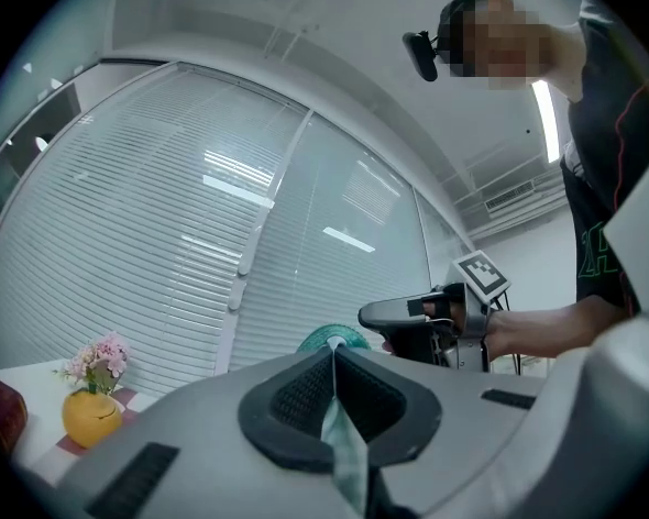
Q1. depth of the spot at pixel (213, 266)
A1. ~16.6 inches.

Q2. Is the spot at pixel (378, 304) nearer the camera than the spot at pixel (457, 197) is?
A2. Yes.

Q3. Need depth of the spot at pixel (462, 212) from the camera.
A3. ~101.7 inches.

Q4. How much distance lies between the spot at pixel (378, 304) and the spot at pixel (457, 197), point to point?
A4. ~128.4 inches.

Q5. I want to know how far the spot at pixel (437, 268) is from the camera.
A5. ~45.0 inches.

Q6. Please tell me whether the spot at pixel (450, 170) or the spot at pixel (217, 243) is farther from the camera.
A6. The spot at pixel (450, 170).

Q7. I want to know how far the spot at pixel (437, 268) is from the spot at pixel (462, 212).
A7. ~98.3 inches.

